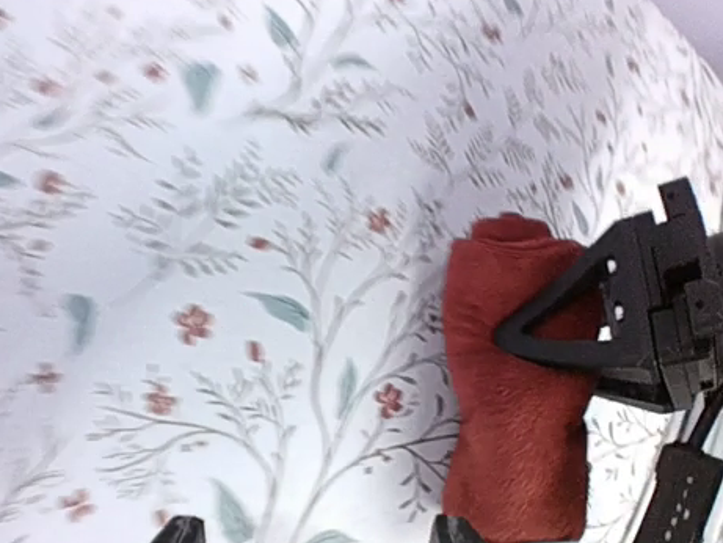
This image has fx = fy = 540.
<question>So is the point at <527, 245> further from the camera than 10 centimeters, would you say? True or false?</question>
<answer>true</answer>
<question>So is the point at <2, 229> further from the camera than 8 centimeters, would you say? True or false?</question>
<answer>true</answer>
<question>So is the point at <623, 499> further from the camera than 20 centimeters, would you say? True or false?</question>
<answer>true</answer>
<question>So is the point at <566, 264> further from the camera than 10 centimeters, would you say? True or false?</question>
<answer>true</answer>
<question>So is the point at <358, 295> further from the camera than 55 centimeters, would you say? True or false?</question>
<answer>false</answer>
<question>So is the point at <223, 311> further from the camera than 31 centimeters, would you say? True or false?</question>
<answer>false</answer>
